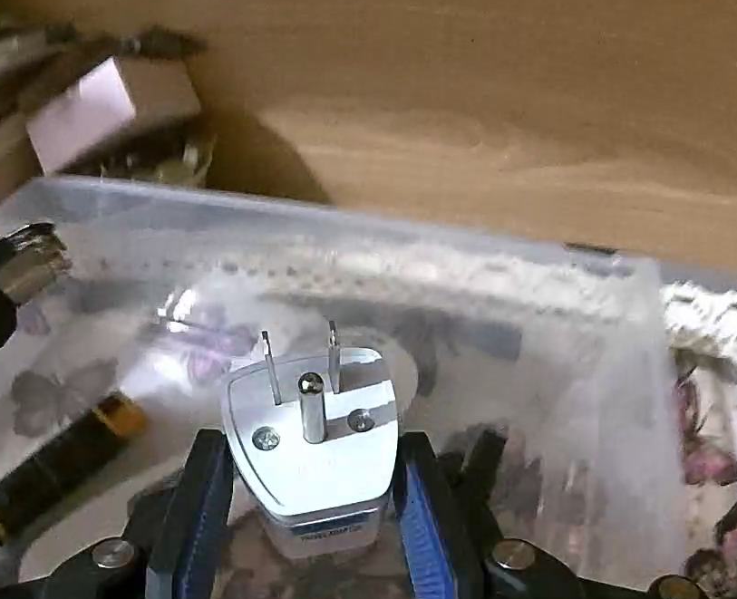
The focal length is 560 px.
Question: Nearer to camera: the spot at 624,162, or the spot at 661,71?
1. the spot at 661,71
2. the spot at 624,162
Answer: 1

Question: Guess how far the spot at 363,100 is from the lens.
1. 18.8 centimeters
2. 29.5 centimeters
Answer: 2

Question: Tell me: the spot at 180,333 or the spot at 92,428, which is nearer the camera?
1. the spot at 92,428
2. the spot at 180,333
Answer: 1

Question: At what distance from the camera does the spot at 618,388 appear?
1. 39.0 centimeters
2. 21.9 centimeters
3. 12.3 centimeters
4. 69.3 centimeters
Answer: 2

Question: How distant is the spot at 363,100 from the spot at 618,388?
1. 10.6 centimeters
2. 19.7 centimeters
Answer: 2

